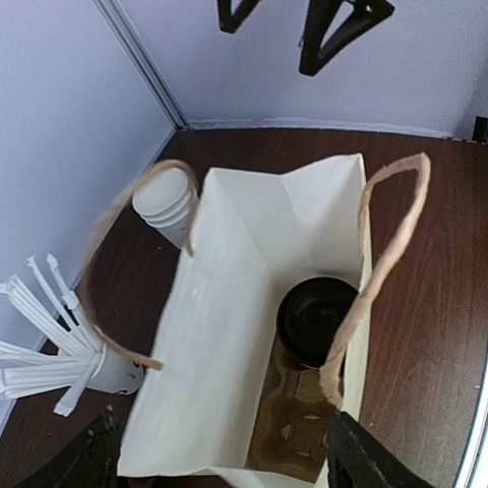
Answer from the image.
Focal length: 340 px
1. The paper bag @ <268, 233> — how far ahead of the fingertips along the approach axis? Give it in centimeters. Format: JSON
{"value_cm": 20.0}
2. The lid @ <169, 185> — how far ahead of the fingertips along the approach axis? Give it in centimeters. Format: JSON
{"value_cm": 41.3}
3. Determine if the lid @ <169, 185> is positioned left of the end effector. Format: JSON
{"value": true}
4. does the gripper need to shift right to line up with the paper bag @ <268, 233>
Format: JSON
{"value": true}
